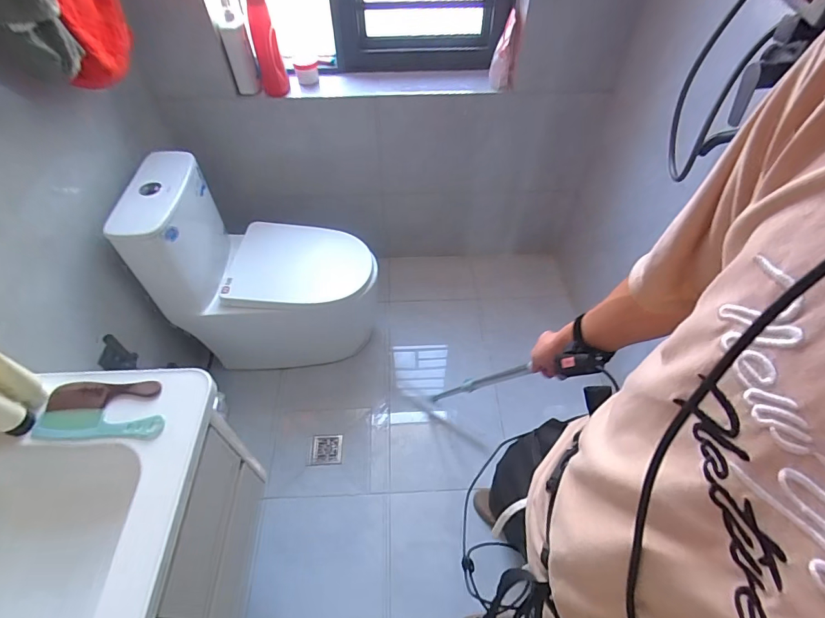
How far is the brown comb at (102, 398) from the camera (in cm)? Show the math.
Opposite edges: (49, 397), (160, 393)
Physical size ≈ 19.3 cm
Size in pixels = √((160 − 49)² + (397 − 393)²) = 111 px
Focal length ≈ 430 px
Depth = focal length × physical size / size in pixels = 430 × 19.3 / 111 = 74.8 cm
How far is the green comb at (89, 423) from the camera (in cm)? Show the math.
Opposite edges: (34, 424), (164, 424)
Physical size ≈ 21.8 cm
Size in pixels = 164 − 34 = 130 px
Depth = focal length × physical size / size in pixels = 430 × 21.8 / 130 = 72.1 cm
